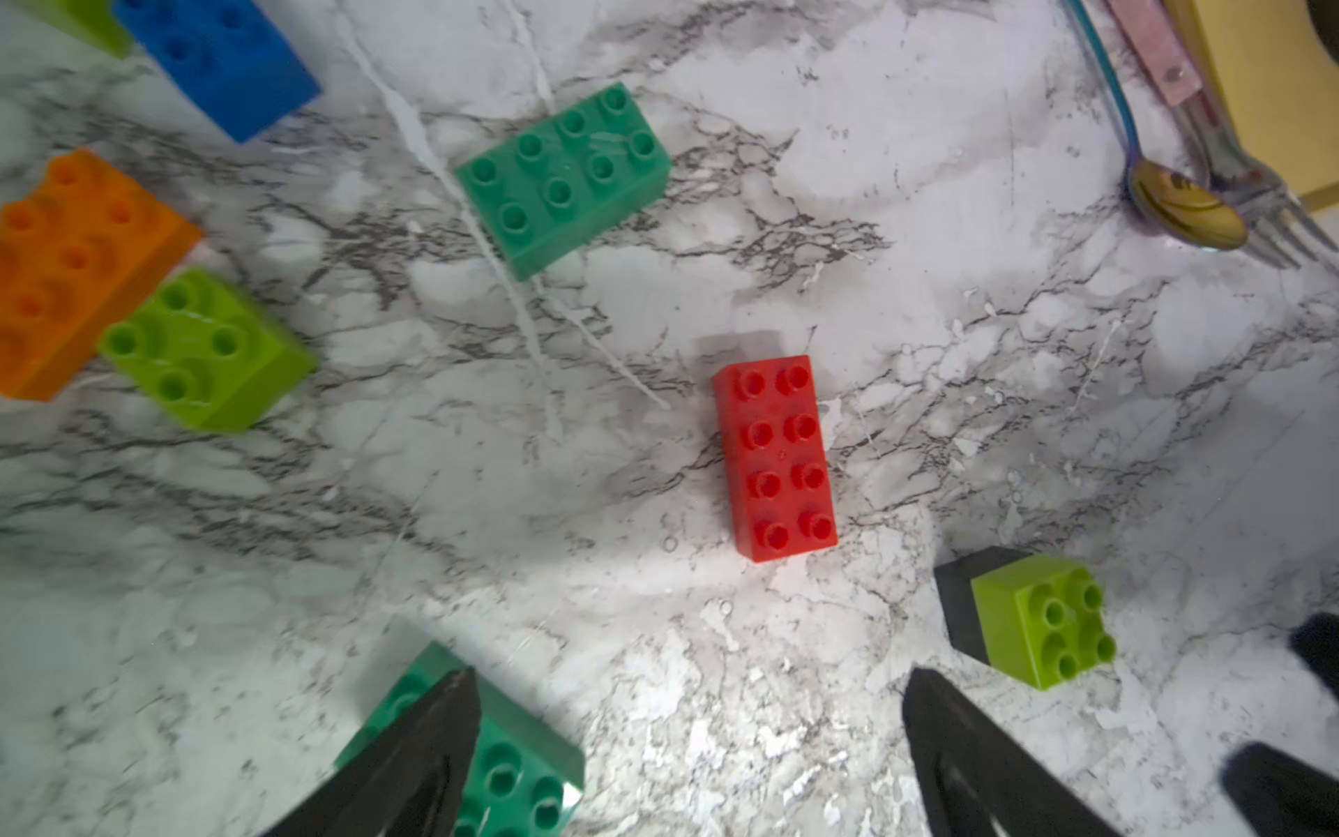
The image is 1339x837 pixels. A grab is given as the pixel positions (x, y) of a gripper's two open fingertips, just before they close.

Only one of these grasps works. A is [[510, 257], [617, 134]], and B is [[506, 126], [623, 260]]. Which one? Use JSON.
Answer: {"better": "B", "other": "too_narrow"}

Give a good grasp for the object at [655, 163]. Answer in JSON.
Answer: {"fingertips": [[527, 119], [614, 260]]}

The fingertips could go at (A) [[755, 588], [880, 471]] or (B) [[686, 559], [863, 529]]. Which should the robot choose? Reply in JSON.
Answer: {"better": "B", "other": "slips"}

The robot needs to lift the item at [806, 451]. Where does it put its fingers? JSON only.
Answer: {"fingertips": [[694, 469], [834, 444]]}

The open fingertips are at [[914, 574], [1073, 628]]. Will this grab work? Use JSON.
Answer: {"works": true}

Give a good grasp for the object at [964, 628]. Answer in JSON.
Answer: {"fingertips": [[970, 520], [1000, 689]]}

